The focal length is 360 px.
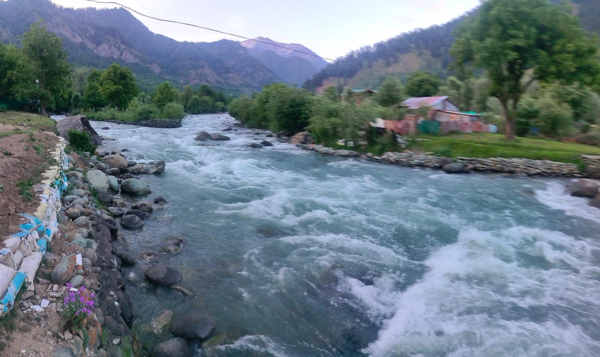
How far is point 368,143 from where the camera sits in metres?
30.3

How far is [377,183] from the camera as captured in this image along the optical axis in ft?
66.8

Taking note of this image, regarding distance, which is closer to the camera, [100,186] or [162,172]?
[100,186]

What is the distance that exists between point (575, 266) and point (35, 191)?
14562 mm

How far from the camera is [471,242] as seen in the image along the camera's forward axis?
1207 cm

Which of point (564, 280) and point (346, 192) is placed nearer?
point (564, 280)

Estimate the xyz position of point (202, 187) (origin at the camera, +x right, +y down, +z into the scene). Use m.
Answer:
(-4.79, 0.46, 17.44)

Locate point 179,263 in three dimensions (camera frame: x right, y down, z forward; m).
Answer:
(-3.31, 2.34, 9.77)

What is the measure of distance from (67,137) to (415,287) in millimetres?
20455

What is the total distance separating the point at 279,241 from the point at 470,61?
2375cm

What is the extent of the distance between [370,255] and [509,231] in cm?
610

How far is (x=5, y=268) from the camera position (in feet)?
15.5

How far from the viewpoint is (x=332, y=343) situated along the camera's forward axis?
23.6 ft

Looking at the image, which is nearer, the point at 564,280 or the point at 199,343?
the point at 199,343

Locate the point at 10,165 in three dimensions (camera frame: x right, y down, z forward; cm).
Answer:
(-737, -32, 905)

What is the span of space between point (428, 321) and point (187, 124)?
2007 inches

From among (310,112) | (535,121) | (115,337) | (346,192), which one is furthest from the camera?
(310,112)

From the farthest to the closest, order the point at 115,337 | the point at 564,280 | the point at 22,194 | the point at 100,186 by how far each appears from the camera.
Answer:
1. the point at 100,186
2. the point at 564,280
3. the point at 22,194
4. the point at 115,337

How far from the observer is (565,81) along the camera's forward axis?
23922 millimetres

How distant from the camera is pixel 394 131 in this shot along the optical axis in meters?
29.8

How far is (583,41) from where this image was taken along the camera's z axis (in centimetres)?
2344

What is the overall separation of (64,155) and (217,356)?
447 inches

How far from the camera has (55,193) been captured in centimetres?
880
